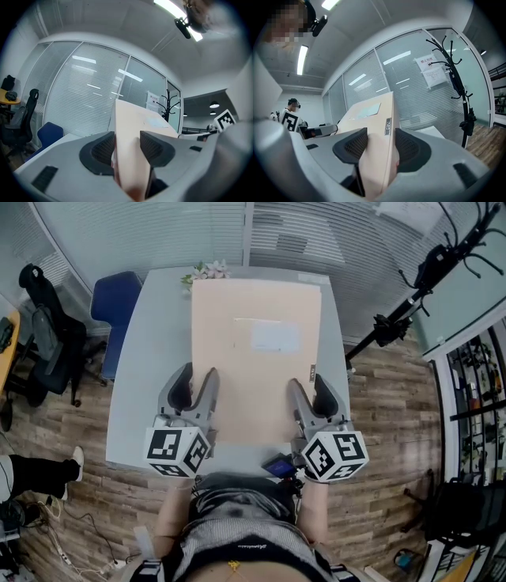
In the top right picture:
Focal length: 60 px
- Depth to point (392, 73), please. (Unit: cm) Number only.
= 85.9
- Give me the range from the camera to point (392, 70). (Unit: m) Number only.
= 0.859
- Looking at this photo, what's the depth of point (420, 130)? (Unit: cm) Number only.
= 63.7
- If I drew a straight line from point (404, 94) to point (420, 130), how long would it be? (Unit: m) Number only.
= 0.527
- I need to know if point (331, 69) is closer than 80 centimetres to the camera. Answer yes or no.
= no
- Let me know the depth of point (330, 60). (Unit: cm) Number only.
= 186.1
